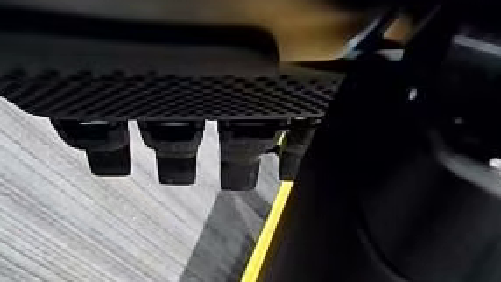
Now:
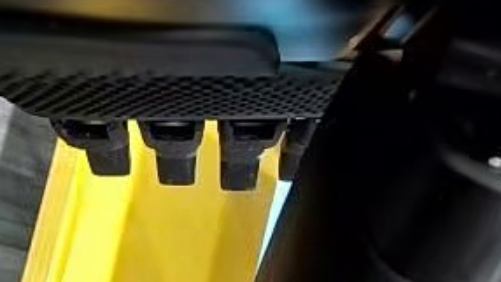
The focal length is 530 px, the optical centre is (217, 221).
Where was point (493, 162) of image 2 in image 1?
on the gripper
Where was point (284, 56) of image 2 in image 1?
on the gripper
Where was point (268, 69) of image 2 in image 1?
on the gripper
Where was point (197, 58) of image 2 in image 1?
on the gripper
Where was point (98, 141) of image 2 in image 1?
on the gripper
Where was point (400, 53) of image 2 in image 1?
on the gripper
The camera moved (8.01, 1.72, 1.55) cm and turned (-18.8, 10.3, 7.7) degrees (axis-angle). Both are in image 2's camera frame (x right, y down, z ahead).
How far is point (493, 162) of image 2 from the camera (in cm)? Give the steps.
Same point in image 1: it moves with the camera, so can't triangulate
Depth by eye ~ 5.6 cm
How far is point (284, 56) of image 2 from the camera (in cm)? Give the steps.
Same point in image 1: it moves with the camera, so can't triangulate
Depth by eye ~ 6.6 cm
